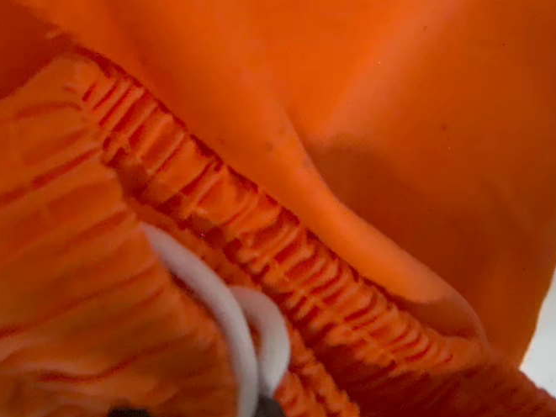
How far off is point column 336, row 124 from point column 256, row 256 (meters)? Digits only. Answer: 0.040
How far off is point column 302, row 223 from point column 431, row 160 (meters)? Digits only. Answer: 0.055
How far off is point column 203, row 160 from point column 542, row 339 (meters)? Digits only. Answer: 0.196
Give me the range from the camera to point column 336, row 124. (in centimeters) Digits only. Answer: 14.1
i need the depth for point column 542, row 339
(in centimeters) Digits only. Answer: 25.6
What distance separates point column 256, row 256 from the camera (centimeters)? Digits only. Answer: 11.9
